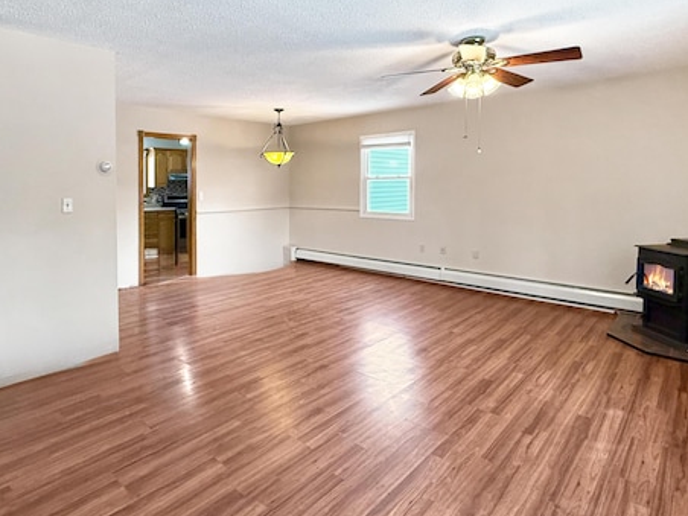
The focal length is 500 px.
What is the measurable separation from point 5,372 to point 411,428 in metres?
2.87

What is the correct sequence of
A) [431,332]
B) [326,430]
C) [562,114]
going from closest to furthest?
[326,430]
[431,332]
[562,114]

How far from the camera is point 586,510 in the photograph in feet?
7.31

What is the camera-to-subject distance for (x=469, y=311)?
19.3 feet

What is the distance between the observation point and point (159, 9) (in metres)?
3.16

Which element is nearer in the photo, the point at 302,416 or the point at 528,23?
the point at 302,416

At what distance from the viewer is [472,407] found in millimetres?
3250

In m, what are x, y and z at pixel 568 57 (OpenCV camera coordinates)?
(1.46, -1.32, 3.53)

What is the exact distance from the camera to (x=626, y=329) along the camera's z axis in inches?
199

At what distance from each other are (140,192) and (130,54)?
2.98 meters

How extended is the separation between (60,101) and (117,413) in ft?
7.70

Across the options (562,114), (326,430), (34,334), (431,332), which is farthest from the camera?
(562,114)

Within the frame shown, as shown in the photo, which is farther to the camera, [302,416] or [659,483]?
[302,416]

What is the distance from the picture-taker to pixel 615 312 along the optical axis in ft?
18.8

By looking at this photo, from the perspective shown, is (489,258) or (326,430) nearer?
(326,430)

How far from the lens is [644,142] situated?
555 centimetres

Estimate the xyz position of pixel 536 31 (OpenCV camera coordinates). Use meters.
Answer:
(1.37, -1.63, 3.85)

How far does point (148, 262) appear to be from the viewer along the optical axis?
28.1 feet

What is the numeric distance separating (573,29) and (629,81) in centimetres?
215

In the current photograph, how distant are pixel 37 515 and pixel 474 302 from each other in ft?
17.4

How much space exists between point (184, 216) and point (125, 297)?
12.0ft

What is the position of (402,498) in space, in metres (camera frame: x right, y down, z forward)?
(0.26, 1.09, 2.23)

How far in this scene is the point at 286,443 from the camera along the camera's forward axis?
8.76 feet
